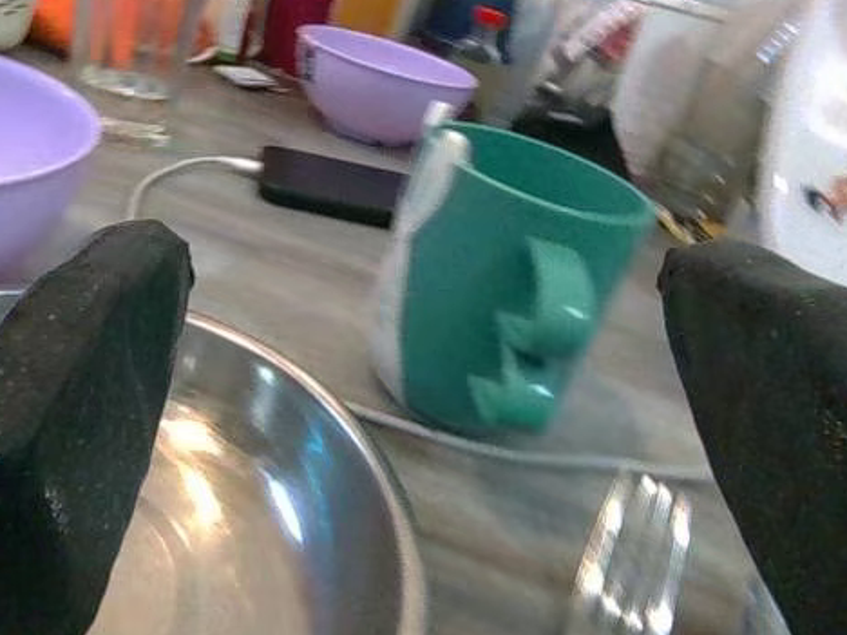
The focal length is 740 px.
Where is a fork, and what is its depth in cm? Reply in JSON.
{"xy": [623, 605], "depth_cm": 19.8}
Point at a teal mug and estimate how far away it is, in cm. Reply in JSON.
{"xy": [518, 237], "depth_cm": 21.7}
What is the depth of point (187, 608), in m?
0.161
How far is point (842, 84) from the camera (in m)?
0.415
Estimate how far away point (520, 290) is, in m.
0.221
